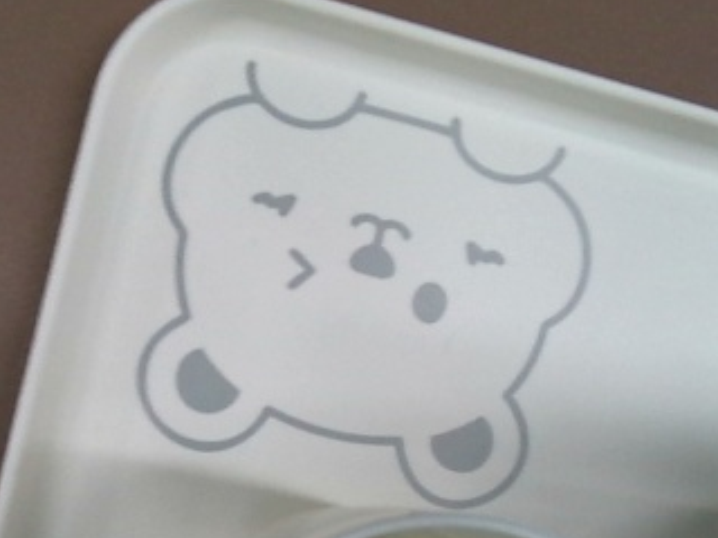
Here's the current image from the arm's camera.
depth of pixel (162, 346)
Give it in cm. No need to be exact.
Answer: 19 centimetres
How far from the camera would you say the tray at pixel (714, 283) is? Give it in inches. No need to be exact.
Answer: 9 inches
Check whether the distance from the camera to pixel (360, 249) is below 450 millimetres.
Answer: yep
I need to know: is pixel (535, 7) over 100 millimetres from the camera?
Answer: yep
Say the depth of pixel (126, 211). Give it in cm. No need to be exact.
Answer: 20 centimetres
